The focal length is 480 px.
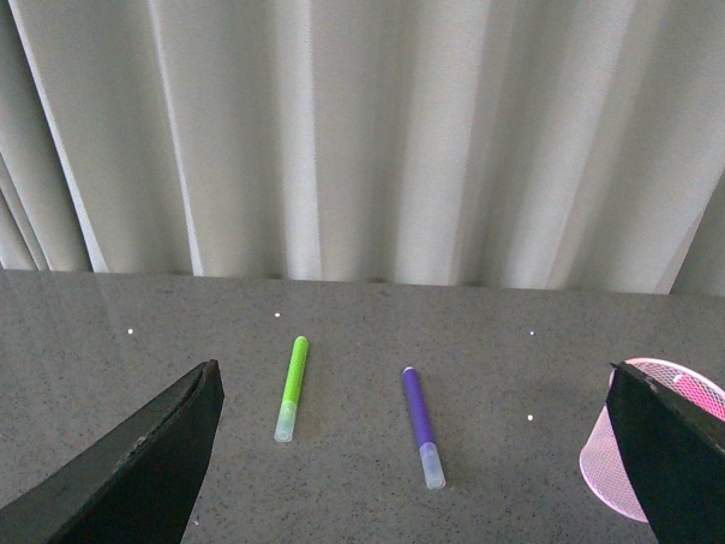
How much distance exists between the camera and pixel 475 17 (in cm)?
47.9

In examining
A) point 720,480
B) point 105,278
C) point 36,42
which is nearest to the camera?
point 720,480

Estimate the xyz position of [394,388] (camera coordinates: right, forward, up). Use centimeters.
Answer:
(3.3, 48.9, -11.9)

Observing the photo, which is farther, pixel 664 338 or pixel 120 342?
pixel 664 338

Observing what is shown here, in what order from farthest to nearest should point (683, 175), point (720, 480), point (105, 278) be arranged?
point (105, 278), point (683, 175), point (720, 480)

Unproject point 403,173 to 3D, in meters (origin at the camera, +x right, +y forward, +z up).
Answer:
(0.052, 0.599, 0.122)

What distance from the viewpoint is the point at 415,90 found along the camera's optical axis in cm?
53.8

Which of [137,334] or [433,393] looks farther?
[137,334]

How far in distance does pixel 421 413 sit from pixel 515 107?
368 mm

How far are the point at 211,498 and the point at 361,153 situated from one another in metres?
0.397

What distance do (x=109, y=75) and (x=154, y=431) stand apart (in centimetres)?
57.8

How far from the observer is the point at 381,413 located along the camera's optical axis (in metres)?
0.460

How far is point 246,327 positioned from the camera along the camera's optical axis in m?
0.569

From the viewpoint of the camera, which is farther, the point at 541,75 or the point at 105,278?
the point at 105,278

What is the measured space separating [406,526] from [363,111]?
0.423 metres

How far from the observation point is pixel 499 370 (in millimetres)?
519

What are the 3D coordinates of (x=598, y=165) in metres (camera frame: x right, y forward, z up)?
(0.286, 0.576, 0.129)

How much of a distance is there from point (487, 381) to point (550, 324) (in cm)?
14.7

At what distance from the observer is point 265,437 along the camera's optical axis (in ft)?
1.416

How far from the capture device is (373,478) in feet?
1.310

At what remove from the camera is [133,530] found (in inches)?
2.74

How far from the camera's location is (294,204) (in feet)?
2.003

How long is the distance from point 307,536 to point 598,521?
0.230 m
